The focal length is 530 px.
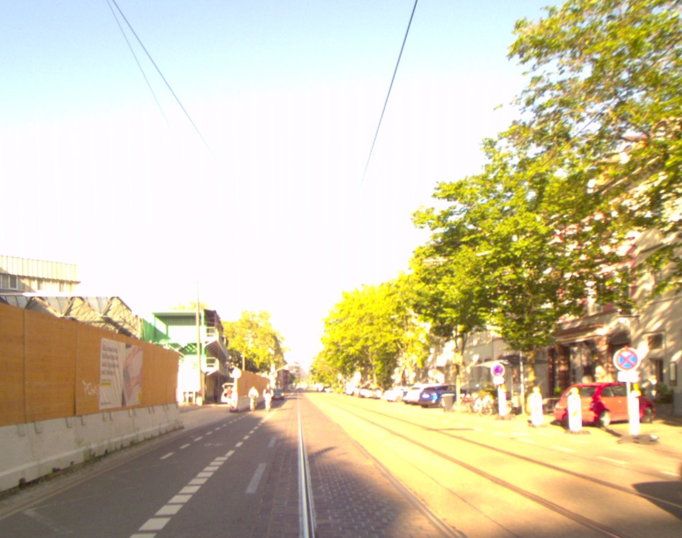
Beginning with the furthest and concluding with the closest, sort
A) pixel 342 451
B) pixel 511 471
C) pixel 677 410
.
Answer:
pixel 677 410
pixel 342 451
pixel 511 471

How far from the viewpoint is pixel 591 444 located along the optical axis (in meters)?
15.2

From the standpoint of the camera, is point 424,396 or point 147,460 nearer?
point 147,460

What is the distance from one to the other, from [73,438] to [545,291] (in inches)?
918

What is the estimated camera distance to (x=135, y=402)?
14.5m

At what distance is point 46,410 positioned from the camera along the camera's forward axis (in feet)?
30.7

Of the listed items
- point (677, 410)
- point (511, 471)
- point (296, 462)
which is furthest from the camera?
point (677, 410)

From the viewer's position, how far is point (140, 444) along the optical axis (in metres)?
14.1

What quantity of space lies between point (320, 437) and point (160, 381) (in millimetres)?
5771

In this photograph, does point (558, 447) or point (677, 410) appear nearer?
point (558, 447)

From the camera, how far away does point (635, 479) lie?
31.1 ft

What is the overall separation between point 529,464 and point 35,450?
974 cm

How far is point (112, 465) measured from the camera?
11049mm

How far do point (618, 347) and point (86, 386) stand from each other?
24560 mm

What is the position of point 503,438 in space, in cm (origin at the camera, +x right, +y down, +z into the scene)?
(515, 538, 1667)

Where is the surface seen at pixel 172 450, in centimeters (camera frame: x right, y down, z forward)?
(-466, 491, 1363)

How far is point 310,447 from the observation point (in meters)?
13.7

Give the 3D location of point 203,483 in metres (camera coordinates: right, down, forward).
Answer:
(-2.41, 3.70, 8.55)

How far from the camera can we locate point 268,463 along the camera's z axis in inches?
426

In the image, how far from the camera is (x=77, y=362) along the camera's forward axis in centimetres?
1070

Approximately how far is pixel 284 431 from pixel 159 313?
3521cm

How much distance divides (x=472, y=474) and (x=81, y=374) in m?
8.39
